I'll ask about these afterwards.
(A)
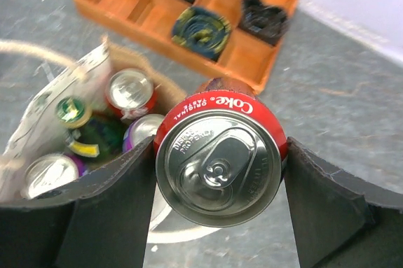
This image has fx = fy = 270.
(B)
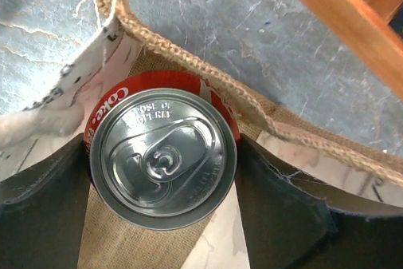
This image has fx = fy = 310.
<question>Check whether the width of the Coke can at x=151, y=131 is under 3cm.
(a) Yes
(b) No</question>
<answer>(b) No</answer>
